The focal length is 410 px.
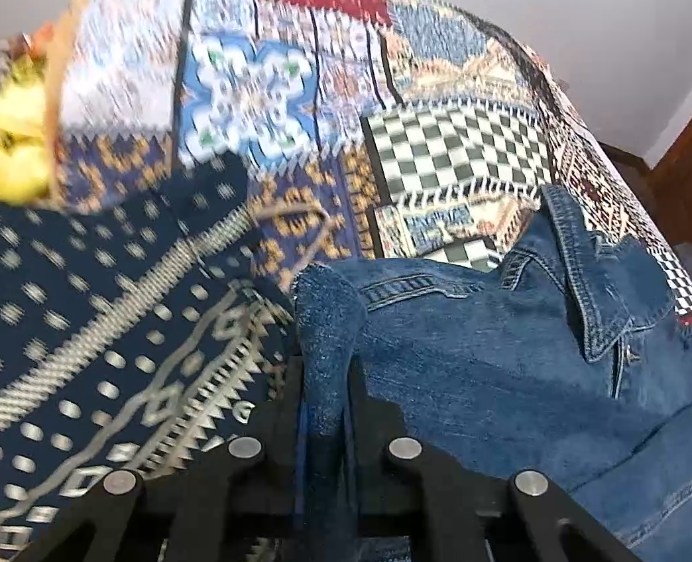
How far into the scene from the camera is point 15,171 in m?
0.227

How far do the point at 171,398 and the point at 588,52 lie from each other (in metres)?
1.770

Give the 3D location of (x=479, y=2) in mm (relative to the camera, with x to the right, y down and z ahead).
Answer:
(453, -909, 1059)

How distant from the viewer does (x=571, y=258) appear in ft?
0.689

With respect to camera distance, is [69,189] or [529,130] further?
[529,130]

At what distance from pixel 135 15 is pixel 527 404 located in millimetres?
407

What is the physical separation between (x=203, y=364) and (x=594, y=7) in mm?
1683

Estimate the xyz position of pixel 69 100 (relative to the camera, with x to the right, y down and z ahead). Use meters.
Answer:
(-0.213, -0.139, 0.240)

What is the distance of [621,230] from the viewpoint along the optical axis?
0.418 m

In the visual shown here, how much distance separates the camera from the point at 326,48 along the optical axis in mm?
363

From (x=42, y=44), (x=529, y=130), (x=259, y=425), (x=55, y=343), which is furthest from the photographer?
(x=529, y=130)

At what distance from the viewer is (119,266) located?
0.735 feet

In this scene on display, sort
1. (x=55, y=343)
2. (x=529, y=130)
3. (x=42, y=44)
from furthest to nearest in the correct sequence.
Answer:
(x=529, y=130)
(x=42, y=44)
(x=55, y=343)

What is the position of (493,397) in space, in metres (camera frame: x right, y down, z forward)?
(0.065, 0.051, 0.165)

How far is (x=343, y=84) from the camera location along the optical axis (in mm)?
374

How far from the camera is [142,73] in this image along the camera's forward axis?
0.271m

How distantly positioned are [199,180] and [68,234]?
103 millimetres

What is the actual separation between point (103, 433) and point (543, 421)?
21.4 cm

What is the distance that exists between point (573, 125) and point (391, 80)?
33.2 centimetres

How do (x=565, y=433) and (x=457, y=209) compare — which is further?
(x=457, y=209)

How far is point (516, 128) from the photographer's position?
0.356 meters

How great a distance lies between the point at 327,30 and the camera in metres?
0.369

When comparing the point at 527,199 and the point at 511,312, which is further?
the point at 527,199
